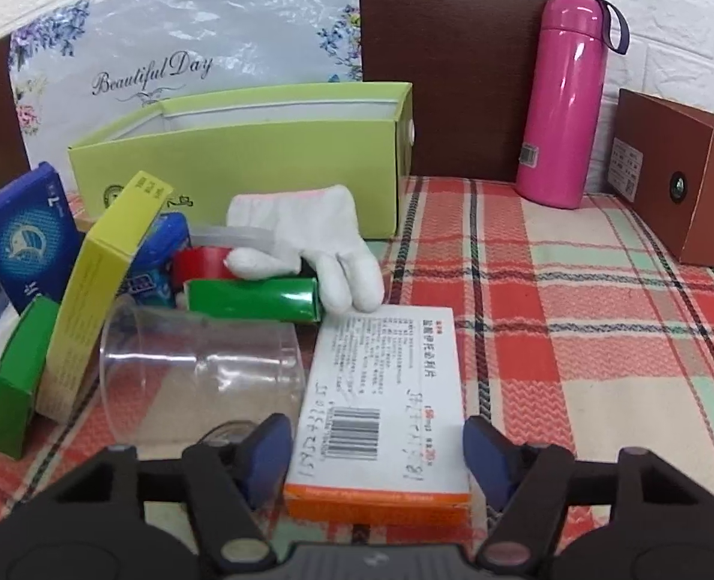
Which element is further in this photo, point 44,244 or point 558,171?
point 558,171

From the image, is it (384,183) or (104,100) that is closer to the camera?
(384,183)

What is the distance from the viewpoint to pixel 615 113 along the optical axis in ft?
1.26

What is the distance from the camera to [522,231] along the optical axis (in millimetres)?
323

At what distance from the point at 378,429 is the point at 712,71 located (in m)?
0.52

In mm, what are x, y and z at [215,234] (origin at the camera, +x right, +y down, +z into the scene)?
(-92, -37, 280)

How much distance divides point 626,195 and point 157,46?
0.51 m

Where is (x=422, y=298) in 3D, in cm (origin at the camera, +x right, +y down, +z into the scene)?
(3.9, 0.5, 26.9)

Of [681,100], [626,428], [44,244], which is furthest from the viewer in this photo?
[681,100]

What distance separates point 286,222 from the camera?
0.27 metres

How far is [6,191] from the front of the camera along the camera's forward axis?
173 mm

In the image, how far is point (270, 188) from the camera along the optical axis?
0.31 metres

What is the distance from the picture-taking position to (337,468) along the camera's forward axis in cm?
14.7

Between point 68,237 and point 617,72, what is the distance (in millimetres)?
501

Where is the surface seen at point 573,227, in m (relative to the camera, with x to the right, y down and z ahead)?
(0.172, -0.052, 0.324)

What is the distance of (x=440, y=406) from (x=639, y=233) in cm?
26.8

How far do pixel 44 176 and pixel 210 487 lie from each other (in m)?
0.20

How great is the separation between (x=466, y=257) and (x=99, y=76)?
46.9 cm

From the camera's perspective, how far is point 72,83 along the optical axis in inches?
17.05

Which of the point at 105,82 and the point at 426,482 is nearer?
the point at 426,482

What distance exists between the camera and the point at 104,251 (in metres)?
0.14

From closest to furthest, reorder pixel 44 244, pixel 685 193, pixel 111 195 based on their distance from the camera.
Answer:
pixel 44 244 → pixel 685 193 → pixel 111 195

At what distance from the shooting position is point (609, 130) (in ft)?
1.31
